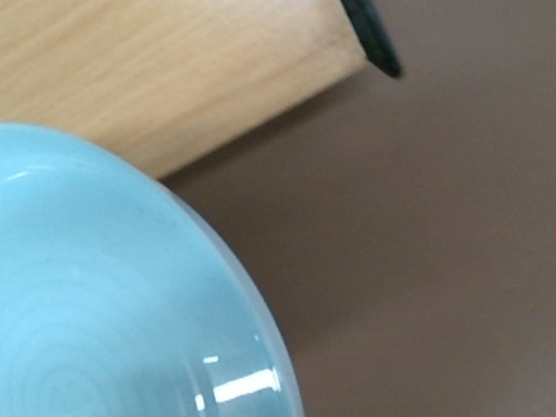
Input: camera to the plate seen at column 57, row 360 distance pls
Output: 206 mm
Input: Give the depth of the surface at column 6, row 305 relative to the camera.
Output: 211 mm
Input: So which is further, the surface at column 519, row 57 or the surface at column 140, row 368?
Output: The surface at column 519, row 57
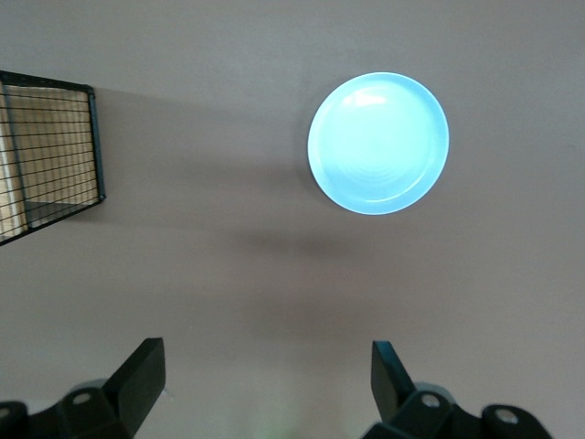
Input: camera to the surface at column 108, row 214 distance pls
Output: 517 mm
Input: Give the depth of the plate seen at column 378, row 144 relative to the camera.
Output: 482 mm
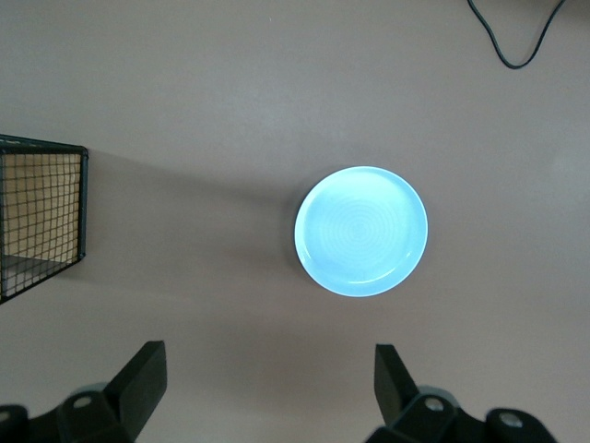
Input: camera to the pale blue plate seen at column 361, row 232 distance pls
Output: 510 mm
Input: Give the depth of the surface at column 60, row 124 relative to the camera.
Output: 464 mm
